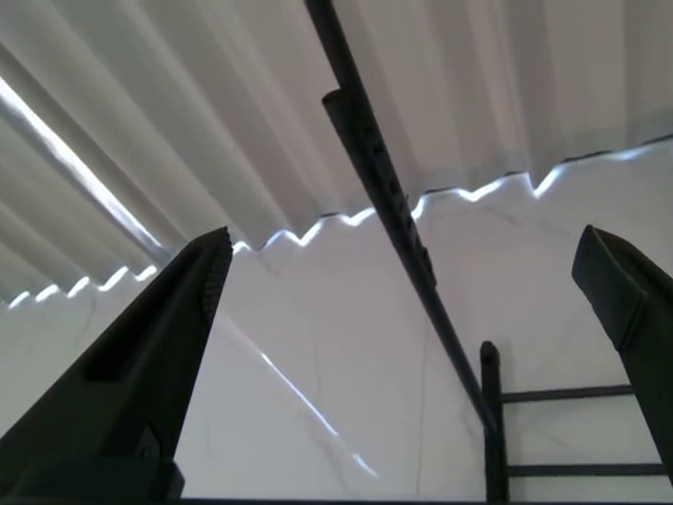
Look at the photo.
The spot at pixel (410, 418) appears at a camera distance of 931 millimetres.
Comparing the spot at pixel (9, 261) and the spot at pixel (340, 342), the smaller distance from the camera belongs to the spot at pixel (340, 342).
The spot at pixel (125, 292) is more remote from the camera than the spot at pixel (117, 192) by 234 millimetres.
The z-distance from the camera to the spot at pixel (640, 21) is 937 millimetres.
Measured from the camera, the spot at pixel (582, 467) is 749 millimetres away.
